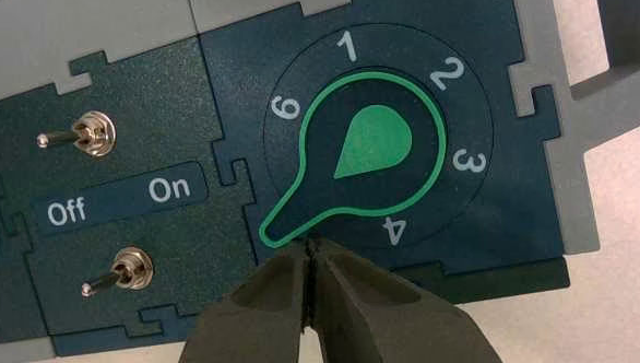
(1) From the camera, how far is the dark green knob seen at (375, 144) (inches)?
Solution: 5.3 inches
(2) Under 3 inches from the camera, pixel (416, 264)? Write 1 for yes and 0 for no.
Solution: 0
(3) Pixel (386, 305) and pixel (3, 341): which of them is farther from the lens?
Solution: Pixel (3, 341)
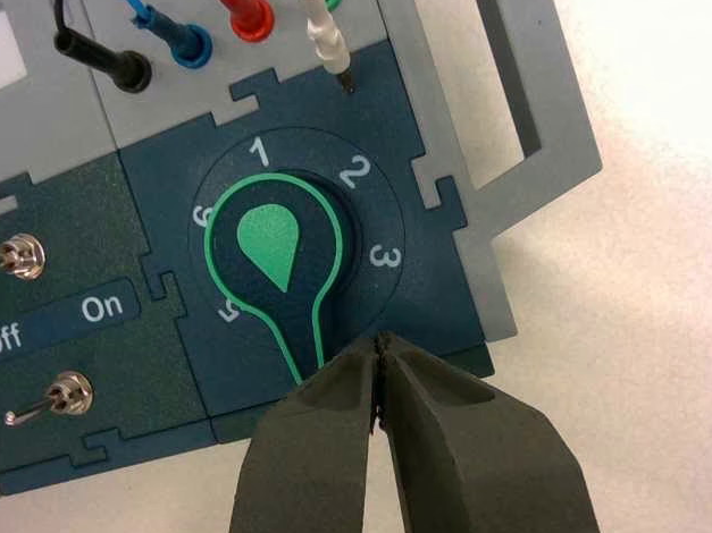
(4) From the camera, how far is the dark green teardrop-shaped rotary knob seen at (274, 257) (inches)?
Solution: 5.5 inches
(5) Under 2.5 inches from the camera, pixel (338, 187)? Write 1 for yes and 0 for no.
Solution: 0
(6) Pixel (574, 147) and pixel (63, 253): which of them is farther from the lens?
Solution: Pixel (63, 253)
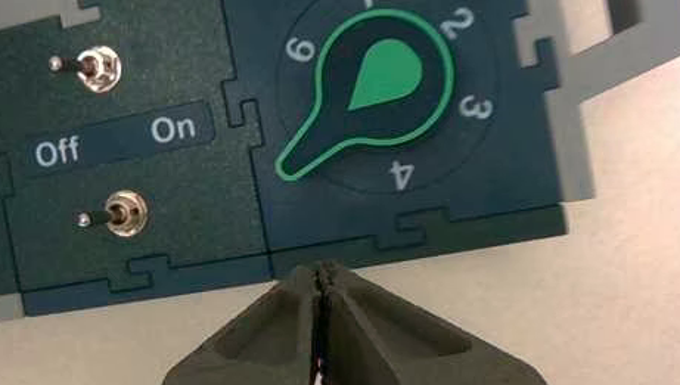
(7) From the camera, how far is the knob seen at (372, 103) (inches)?
Solution: 7.7 inches
(8) Under 20 inches from the camera, pixel (158, 71)? Write 1 for yes and 0 for no.
Solution: 1
(9) Pixel (658, 78) and pixel (28, 105): which of them is farther from the lens?
Solution: Pixel (658, 78)
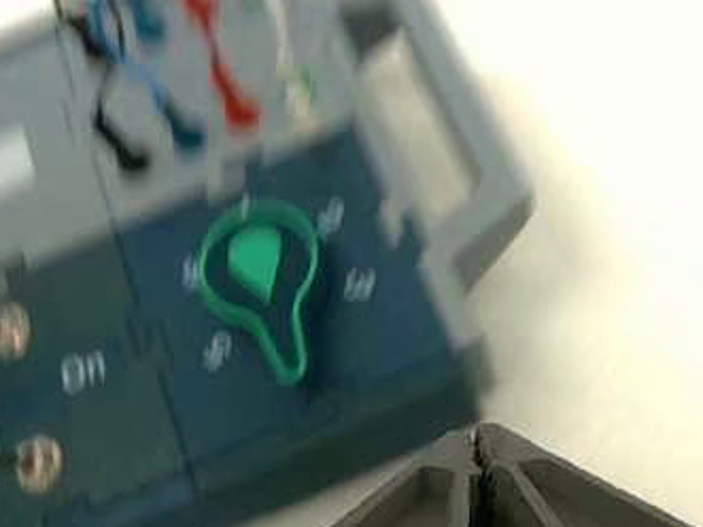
(10) From the camera, how far is pixel (684, 35) (inches)?
Solution: 16.8 inches
(11) Under 17 inches from the camera, the knob seen at (260, 281)? Write 1 for yes and 0 for no.
Solution: 1
(12) Pixel (383, 49) and pixel (481, 181): which of them is farther from the lens?
Solution: Pixel (383, 49)
